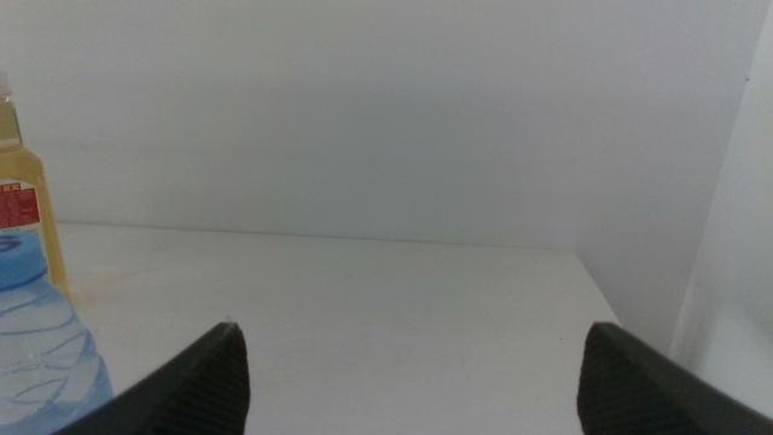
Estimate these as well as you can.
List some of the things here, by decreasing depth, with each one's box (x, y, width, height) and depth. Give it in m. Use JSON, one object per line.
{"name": "yellow bottle", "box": [0, 69, 68, 227], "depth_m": 0.405}
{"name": "blue plastic water bottle", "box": [0, 232, 112, 203], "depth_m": 0.234}

